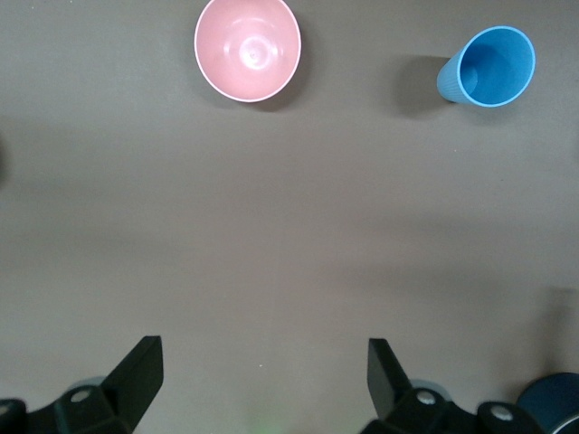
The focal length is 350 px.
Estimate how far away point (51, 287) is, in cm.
60.2
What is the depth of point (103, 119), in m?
0.525
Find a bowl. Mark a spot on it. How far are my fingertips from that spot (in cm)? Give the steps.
Where the fingertips would meet: pixel (268, 345), depth ≈ 16.4 cm
Bowl: pixel (248, 40), depth ≈ 47.6 cm
Forward = object depth - fingertip depth = 47.6 - 16.4 = 31.2 cm
Right of the fingertips ≈ -4.9 cm
Down from the fingertips ≈ -30.3 cm
Distance = √(forward² + right² + down²) = √(31.2² + (-4.9)² + (-30.3)²) = 43.8 cm
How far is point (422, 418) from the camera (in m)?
0.095
